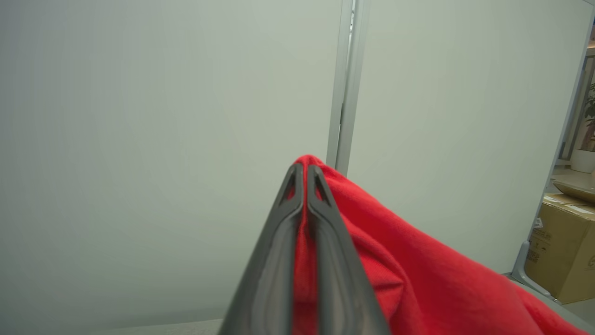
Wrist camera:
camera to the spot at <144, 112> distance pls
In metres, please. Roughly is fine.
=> 0.34 metres
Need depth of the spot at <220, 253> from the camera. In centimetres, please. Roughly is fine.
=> 42 centimetres
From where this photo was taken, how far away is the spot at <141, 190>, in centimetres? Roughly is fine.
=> 35 centimetres
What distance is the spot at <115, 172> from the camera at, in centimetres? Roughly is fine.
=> 34 centimetres
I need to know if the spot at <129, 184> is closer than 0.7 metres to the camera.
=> yes
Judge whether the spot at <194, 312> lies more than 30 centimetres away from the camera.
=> yes
